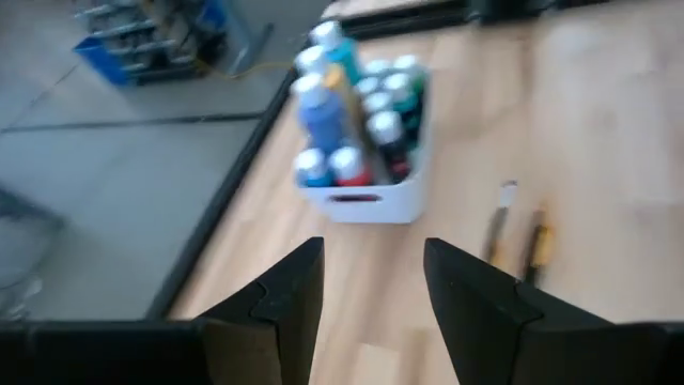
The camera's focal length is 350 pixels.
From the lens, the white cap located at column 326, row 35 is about 38.2 cm away.
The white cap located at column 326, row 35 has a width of 3.4 cm.
